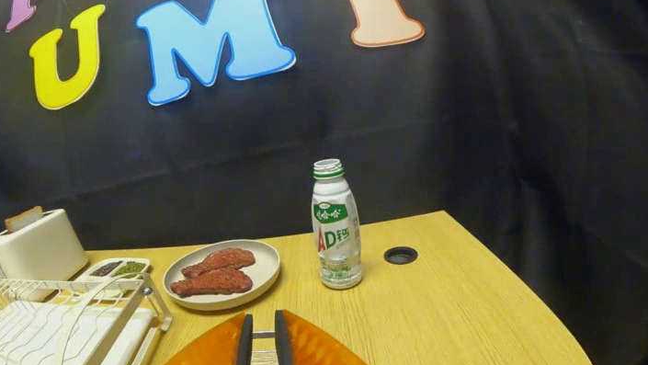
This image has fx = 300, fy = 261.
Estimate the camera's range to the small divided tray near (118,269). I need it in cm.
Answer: ~47.2 cm
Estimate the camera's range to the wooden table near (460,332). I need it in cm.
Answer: ~26.8 cm
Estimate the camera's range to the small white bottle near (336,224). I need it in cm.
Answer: ~36.6 cm
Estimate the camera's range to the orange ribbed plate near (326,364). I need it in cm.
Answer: ~8.6 cm
